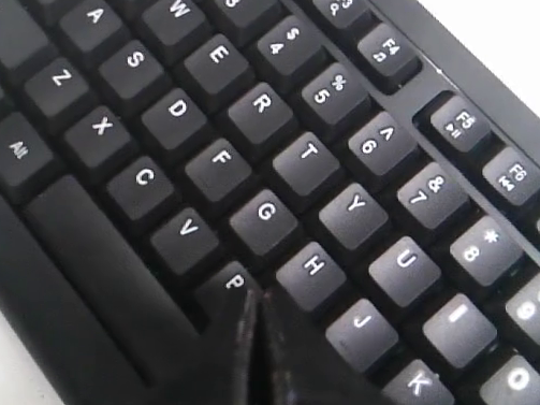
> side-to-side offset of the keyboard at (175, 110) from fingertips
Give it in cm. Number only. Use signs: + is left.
2.2
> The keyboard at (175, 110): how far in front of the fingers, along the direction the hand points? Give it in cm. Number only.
4.7
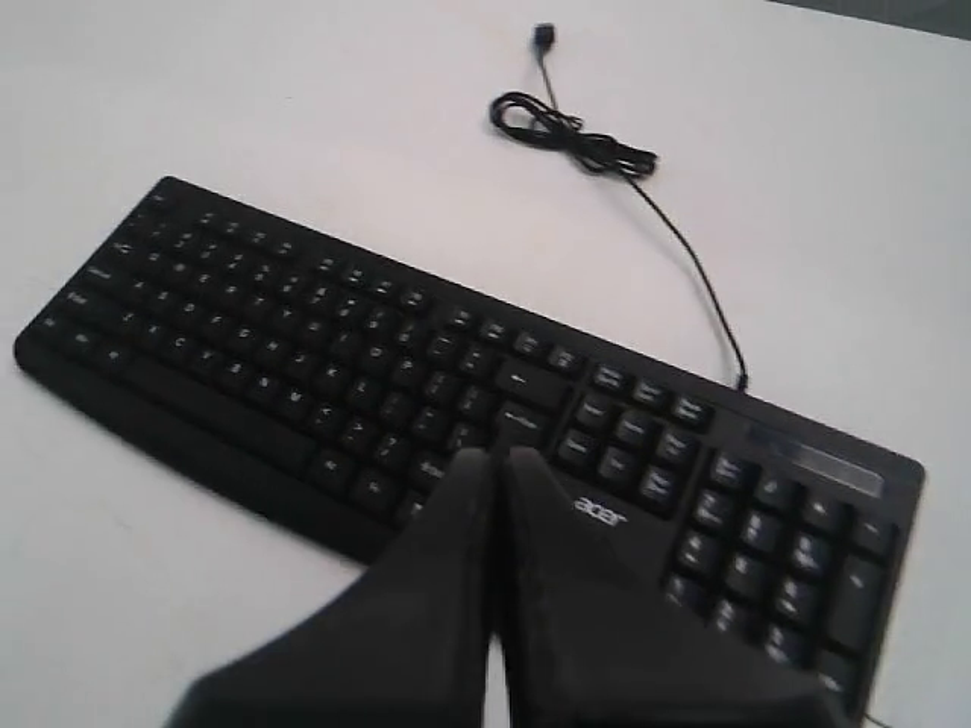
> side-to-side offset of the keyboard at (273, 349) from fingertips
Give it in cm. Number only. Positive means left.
10.7
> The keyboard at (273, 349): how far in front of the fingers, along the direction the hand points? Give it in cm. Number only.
25.7
